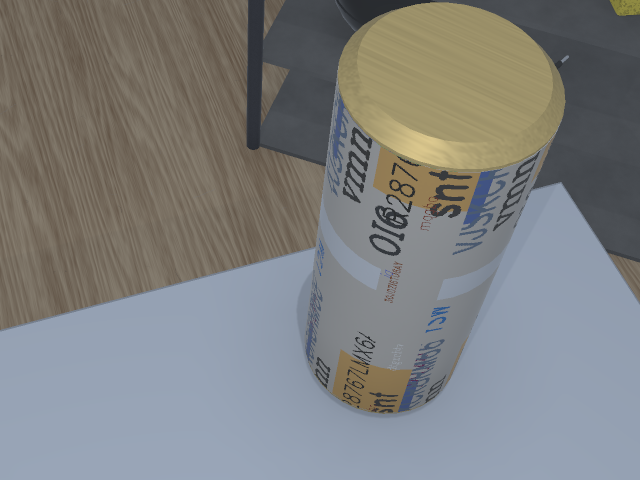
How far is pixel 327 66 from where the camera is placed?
1121 mm

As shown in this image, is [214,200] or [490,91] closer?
[490,91]

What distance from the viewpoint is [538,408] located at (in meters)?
0.305

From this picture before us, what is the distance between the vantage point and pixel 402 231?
214mm

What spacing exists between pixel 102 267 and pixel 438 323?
928 millimetres

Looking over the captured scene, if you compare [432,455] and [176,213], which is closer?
[432,455]

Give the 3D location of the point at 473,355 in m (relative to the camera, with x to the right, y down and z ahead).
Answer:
(0.054, 0.041, 0.315)

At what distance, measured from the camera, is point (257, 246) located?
116.2 cm

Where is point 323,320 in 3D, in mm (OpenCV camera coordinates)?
(1, 24, 271)

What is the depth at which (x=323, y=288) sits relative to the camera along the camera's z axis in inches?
10.27

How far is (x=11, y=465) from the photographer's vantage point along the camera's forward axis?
280 millimetres

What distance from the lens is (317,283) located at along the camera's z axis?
266 mm

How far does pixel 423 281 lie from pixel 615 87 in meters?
0.994

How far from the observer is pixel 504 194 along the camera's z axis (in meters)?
0.205

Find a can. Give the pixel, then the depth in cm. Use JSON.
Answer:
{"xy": [422, 195], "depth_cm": 20.2}

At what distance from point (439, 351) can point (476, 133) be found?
0.299ft

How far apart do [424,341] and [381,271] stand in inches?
1.42

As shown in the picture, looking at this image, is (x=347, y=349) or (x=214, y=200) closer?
(x=347, y=349)
